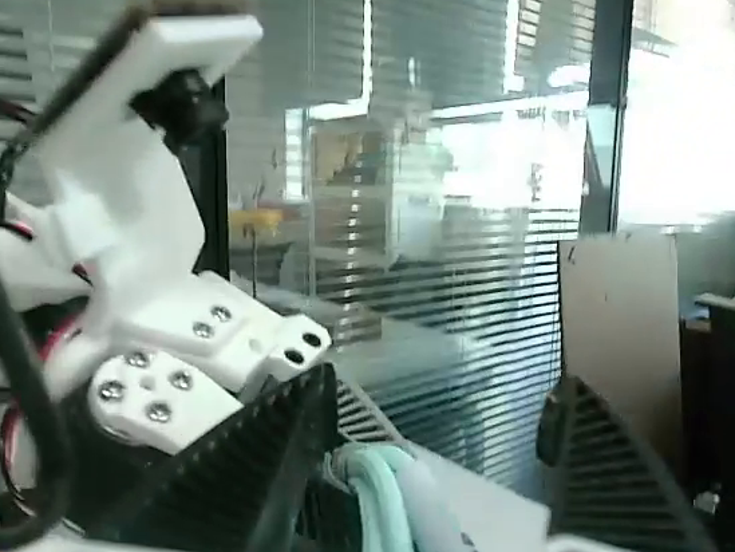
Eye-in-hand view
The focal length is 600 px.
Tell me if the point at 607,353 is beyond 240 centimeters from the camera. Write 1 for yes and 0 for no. 0
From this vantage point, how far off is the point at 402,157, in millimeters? 999
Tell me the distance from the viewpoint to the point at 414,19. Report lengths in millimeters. 986
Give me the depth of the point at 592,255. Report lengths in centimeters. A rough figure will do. 127
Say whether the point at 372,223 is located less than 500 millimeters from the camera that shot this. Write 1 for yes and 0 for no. 0
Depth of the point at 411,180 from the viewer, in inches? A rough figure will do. 40
